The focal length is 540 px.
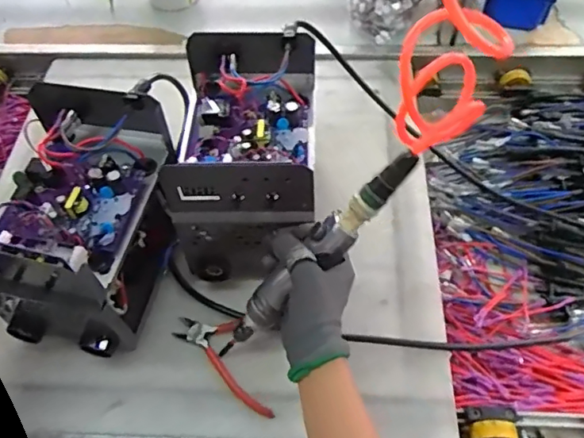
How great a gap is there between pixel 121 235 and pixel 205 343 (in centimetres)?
16.3

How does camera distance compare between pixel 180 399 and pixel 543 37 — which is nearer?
pixel 180 399

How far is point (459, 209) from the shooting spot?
0.780 metres

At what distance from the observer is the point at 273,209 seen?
55.3 cm

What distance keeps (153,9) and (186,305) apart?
640 mm

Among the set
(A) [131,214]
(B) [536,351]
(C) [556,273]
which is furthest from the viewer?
(C) [556,273]

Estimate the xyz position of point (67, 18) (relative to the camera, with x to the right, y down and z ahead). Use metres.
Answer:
(-0.423, -0.378, 1.011)

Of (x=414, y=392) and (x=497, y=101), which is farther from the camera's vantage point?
(x=497, y=101)

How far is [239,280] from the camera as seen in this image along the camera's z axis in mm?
662

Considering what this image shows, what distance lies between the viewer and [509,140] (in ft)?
2.685

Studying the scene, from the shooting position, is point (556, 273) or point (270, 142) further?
point (556, 273)

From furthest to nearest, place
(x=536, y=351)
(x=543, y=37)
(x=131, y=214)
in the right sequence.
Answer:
1. (x=543, y=37)
2. (x=536, y=351)
3. (x=131, y=214)

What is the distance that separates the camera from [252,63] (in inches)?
25.41

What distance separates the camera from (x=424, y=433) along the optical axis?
0.554m

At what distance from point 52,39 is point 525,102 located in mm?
828

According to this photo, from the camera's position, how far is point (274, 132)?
59.2cm

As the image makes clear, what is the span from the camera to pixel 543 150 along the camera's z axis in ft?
2.578

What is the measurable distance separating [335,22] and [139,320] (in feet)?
2.073

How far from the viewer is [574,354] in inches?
25.70

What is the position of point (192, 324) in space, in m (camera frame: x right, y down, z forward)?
(-0.116, 0.124, 0.626)

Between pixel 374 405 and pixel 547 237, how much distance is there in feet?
1.174

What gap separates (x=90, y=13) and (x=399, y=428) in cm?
88.9

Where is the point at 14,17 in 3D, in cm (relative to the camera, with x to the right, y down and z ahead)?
(-52.6, -38.3, 101.6)
